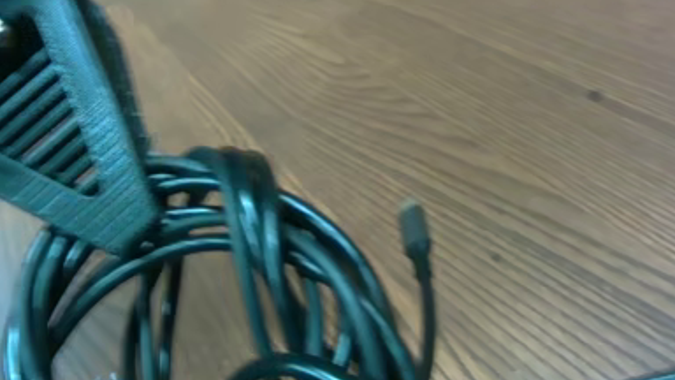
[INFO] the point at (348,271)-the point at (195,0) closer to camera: the point at (348,271)
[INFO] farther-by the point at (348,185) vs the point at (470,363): 5 inches
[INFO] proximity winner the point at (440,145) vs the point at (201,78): the point at (440,145)
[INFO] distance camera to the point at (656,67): 17 inches
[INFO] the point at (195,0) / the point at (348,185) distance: 18 inches
